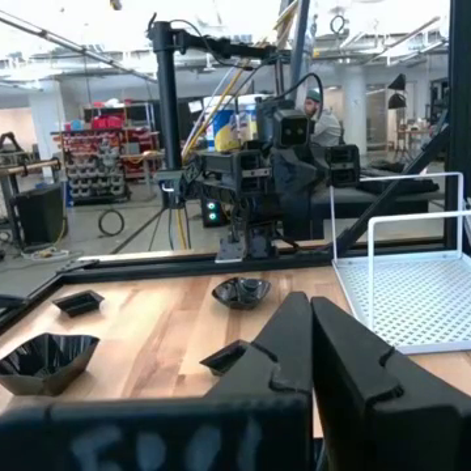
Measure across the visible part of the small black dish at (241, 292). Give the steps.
True span ≈ 7.3 cm
Edges: (213, 291), (266, 295)
Apparent span = √((266 - 213)² + (295 - 291)²) = 53 px
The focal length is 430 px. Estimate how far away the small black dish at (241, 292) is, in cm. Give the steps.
Distance from the camera = focal length · true span / apparent span = 430 · 7.3 / 53 = 59.2 cm
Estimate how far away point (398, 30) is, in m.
3.800
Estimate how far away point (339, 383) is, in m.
0.075
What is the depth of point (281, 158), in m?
0.599
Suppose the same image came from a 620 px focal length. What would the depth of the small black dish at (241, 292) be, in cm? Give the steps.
Distance from the camera = focal length · true span / apparent span = 620 · 7.3 / 53 = 85.4 cm
